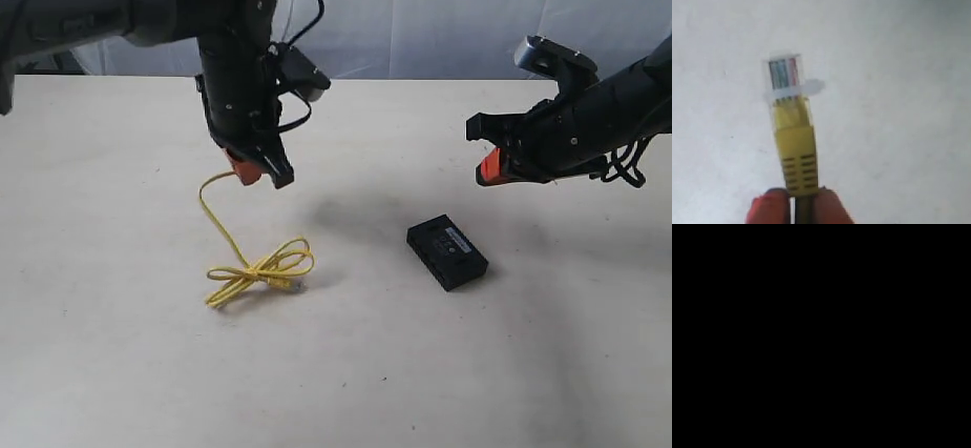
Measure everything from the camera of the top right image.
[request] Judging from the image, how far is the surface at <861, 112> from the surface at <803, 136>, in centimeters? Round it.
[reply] It comes to 9 centimeters.
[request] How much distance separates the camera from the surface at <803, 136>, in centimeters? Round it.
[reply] That's 11 centimeters.
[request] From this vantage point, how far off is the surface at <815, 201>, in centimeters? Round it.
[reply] Around 11 centimeters.
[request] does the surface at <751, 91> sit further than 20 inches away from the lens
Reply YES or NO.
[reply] NO
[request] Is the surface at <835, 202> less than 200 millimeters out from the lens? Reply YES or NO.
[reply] YES
